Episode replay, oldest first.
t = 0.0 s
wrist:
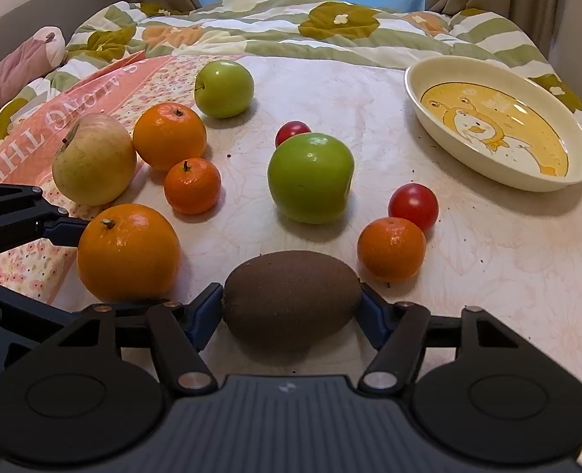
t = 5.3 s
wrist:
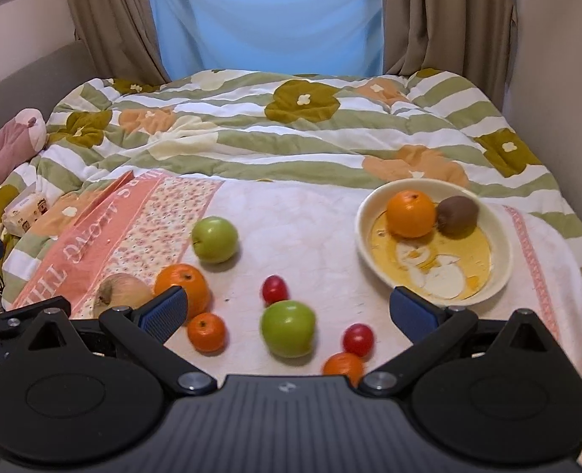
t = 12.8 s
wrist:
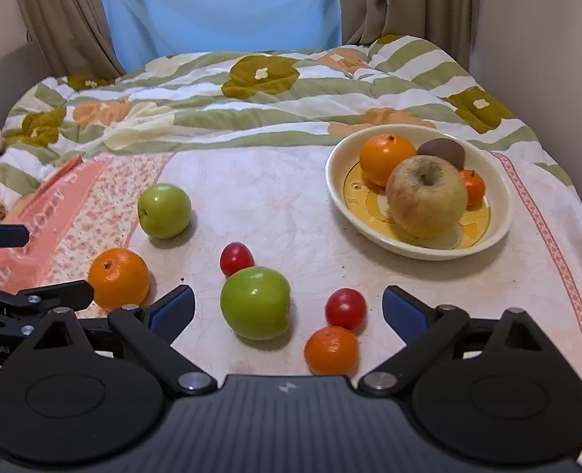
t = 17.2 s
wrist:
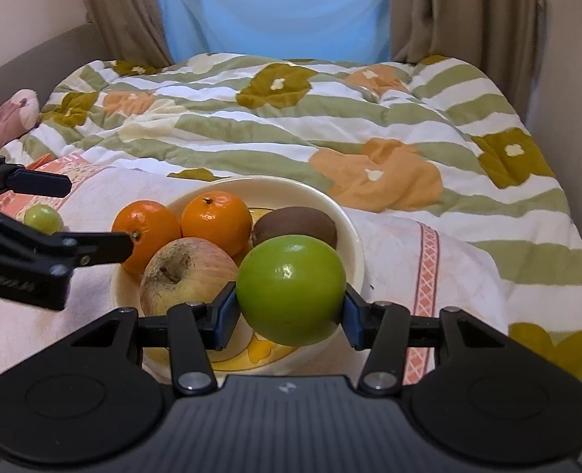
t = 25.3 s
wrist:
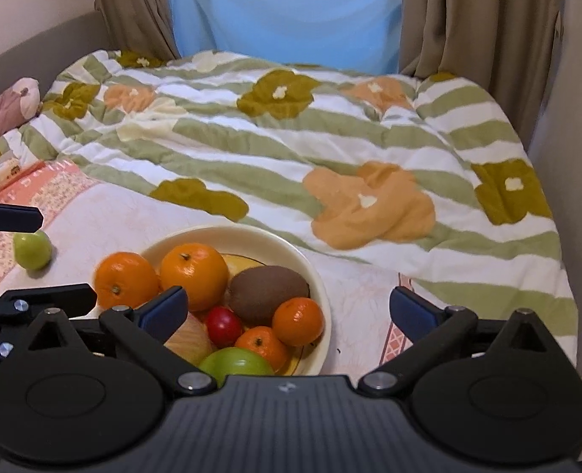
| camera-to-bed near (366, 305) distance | 10.8 inches |
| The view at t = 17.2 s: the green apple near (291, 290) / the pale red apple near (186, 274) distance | 3.6 inches |
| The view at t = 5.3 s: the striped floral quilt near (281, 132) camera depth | 35.3 inches |
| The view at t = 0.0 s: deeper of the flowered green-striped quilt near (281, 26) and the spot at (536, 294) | the flowered green-striped quilt near (281, 26) |
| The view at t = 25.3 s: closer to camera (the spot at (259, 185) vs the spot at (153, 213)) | the spot at (153, 213) |
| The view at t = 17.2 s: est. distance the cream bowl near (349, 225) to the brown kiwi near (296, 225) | 1.6 inches |
